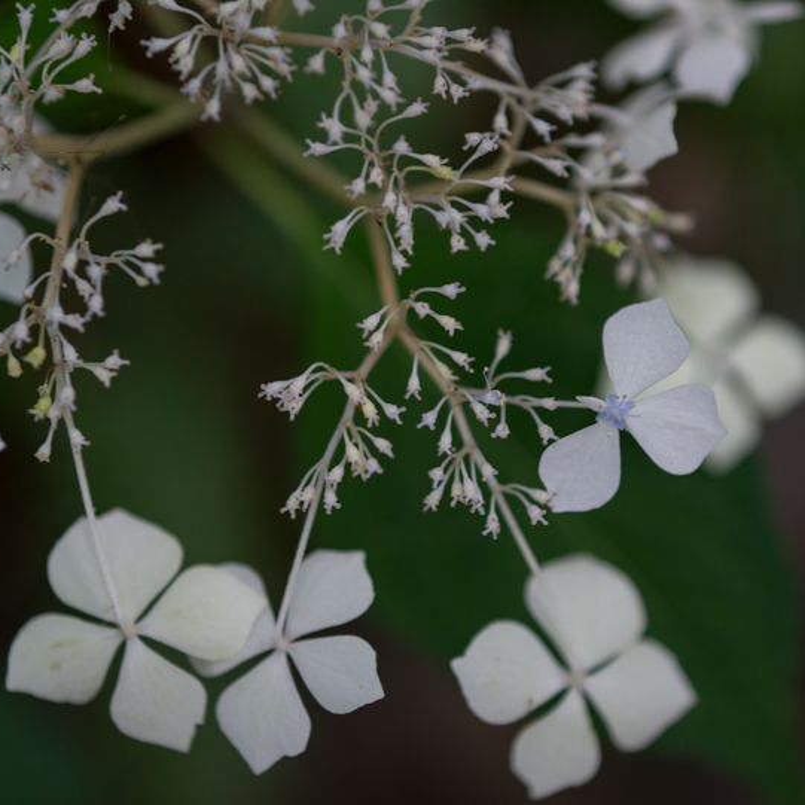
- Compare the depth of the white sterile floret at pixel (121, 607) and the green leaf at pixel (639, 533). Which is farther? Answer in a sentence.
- Of the white sterile floret at pixel (121, 607) and the green leaf at pixel (639, 533), the one with the larger depth is the green leaf.
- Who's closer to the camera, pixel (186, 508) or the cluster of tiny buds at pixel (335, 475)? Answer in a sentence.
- Of the two, pixel (186, 508) and the cluster of tiny buds at pixel (335, 475), the one nearest the camera is the cluster of tiny buds at pixel (335, 475).
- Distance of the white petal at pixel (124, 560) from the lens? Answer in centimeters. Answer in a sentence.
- Relative to the camera, the white petal at pixel (124, 560) sits at a depth of 14.6 cm.
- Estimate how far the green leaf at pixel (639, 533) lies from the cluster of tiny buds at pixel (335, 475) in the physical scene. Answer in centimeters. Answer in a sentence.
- The cluster of tiny buds at pixel (335, 475) and the green leaf at pixel (639, 533) are 7.7 cm apart.
